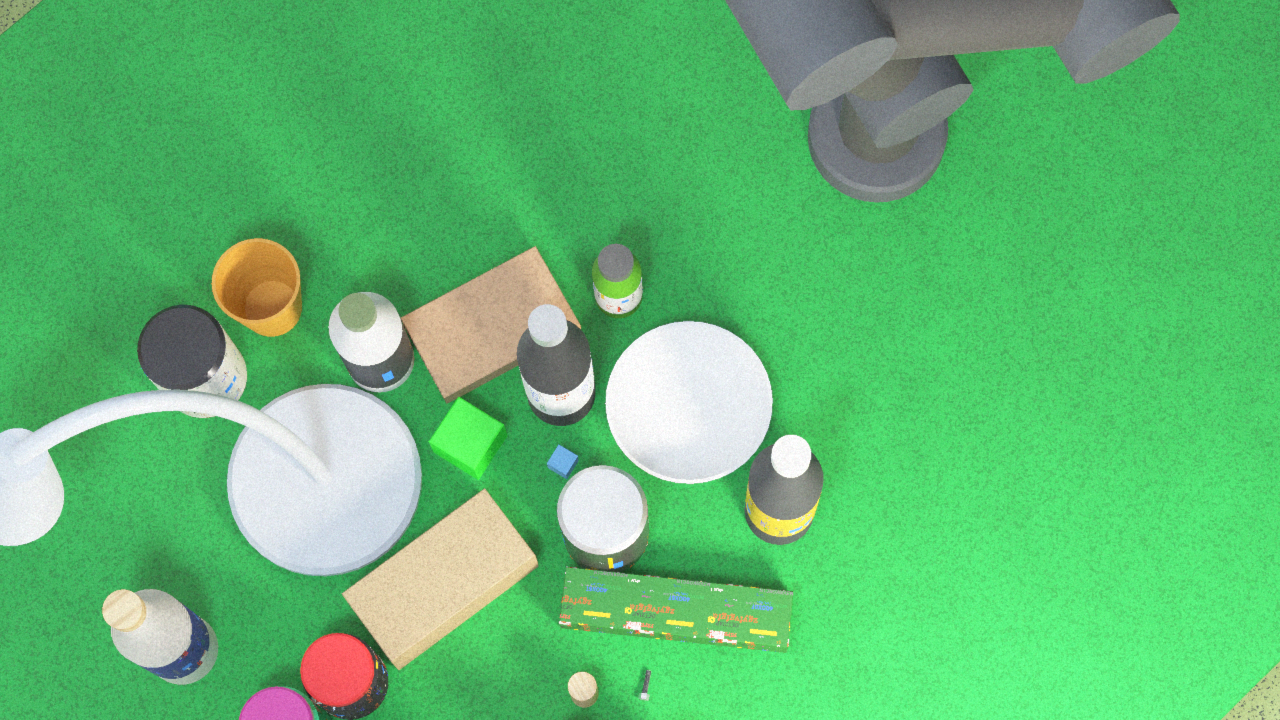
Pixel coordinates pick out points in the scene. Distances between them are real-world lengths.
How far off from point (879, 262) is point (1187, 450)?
0.312 metres

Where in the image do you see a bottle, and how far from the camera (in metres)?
[161, 635], 1.879 metres

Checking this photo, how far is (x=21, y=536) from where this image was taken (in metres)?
1.730

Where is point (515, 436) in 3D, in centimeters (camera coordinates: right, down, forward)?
(-10.8, 6.6, 208.4)

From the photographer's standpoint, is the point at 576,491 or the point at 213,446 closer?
the point at 576,491

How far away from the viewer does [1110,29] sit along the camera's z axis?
5.913 ft

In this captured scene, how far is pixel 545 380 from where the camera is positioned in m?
1.943

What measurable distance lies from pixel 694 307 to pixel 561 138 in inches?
7.77

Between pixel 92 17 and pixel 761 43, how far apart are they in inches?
29.23

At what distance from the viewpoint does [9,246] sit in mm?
2134

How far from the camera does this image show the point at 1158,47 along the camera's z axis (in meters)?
2.164

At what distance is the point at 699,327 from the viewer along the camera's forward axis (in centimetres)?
207.2

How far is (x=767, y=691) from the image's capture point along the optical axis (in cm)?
202.6

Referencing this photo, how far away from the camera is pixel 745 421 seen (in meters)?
2.072

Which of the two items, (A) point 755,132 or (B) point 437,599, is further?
(A) point 755,132

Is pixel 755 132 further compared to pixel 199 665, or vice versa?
pixel 755 132

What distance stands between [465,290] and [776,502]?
14.30 inches

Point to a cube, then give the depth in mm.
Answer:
(468, 438), 2037 mm

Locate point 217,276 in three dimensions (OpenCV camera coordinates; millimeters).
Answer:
(-359, -71, 2040)
